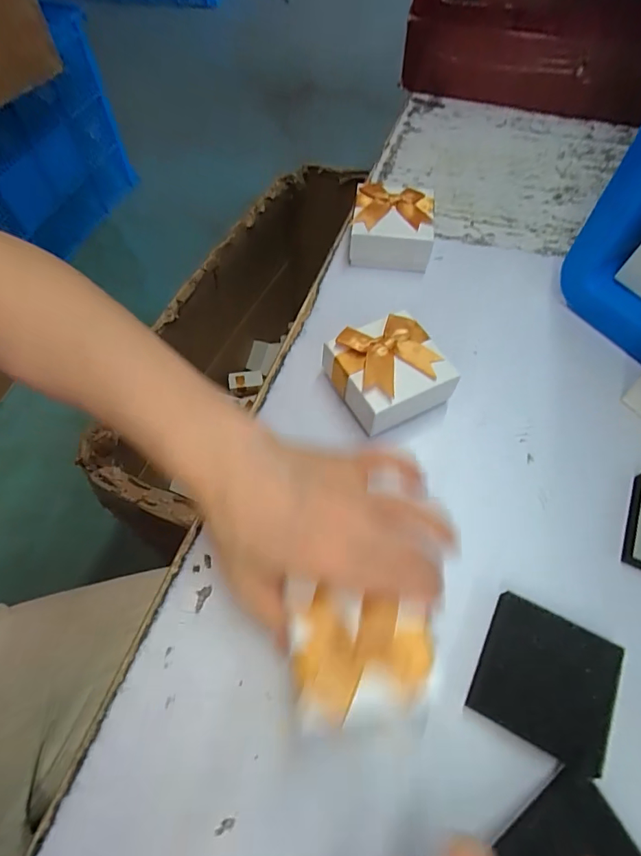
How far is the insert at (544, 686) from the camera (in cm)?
24.9
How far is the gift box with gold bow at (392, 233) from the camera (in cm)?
41.1
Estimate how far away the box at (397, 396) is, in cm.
33.3
